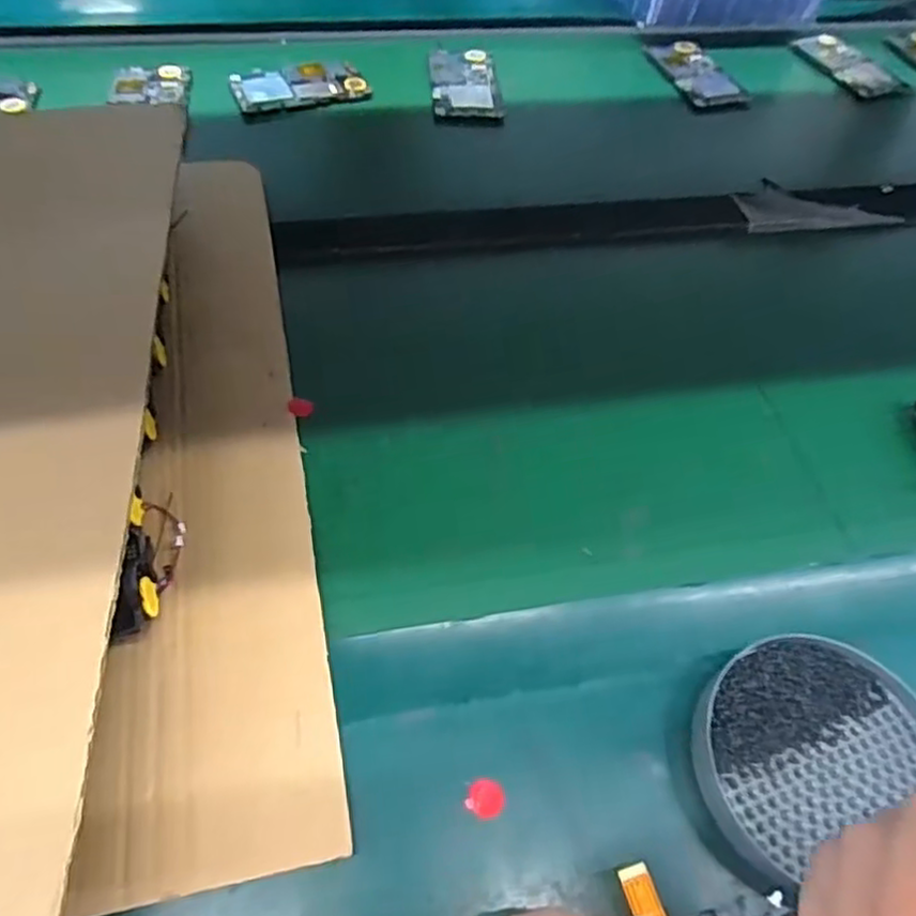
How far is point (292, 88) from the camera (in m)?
0.66
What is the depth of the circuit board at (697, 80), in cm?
74.1
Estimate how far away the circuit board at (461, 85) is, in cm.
69.0
